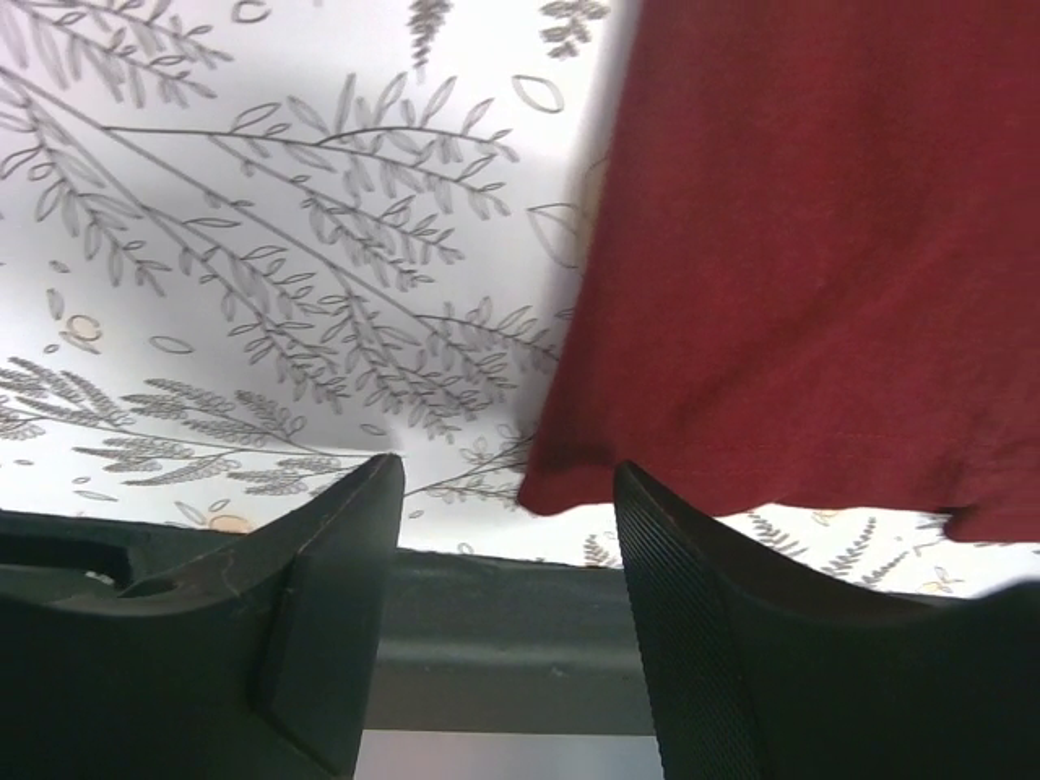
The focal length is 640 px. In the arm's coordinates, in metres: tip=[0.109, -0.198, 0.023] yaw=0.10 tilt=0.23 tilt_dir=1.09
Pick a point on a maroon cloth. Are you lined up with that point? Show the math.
Maroon cloth: pixel (806, 320)
Spot straight below the gripper: (495, 436)
Gap right in the picture ≈ 0.070 m
Gap up in the picture ≈ 0.032 m
Picture right, in the arm's axes = (cos(yaw), sin(yaw)) = (cos(0.10), sin(0.10)) = (0.995, 0.100)
Picture up, in the arm's axes = (-sin(yaw), cos(yaw)) = (-0.100, 0.995)
Move = gap right * picture right + gap up * picture up = 0.070 * (0.995, 0.100) + 0.032 * (-0.100, 0.995) = (0.066, 0.039) m
Goal = tip + move = (0.109, -0.198) + (0.066, 0.039) = (0.175, -0.159) m
Length of the move = sqrt(0.066^2 + 0.039^2) = 0.077 m
Lined up (within 0.02 m)? 0.077 >= 0.02, so no
